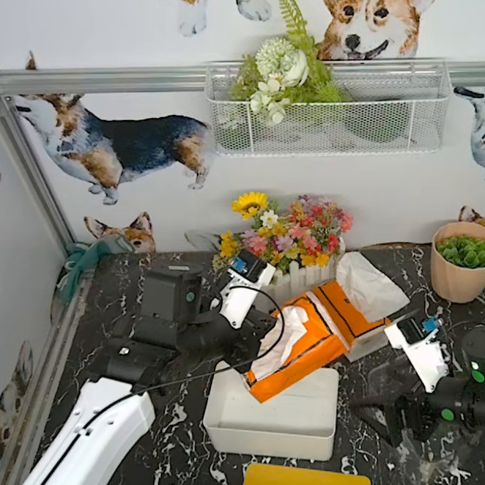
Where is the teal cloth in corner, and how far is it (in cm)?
(80, 256), 120.8 cm
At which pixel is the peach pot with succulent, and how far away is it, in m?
(464, 257), 1.039 m
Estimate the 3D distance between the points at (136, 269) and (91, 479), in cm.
80.6
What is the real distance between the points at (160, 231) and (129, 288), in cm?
14.9
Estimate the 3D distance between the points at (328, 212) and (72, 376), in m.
0.580
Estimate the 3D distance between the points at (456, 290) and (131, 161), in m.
0.698
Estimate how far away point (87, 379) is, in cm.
53.1
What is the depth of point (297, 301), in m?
0.804
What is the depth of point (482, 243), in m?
1.065
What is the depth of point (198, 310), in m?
0.627
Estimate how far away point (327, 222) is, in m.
1.084
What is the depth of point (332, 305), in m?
1.048
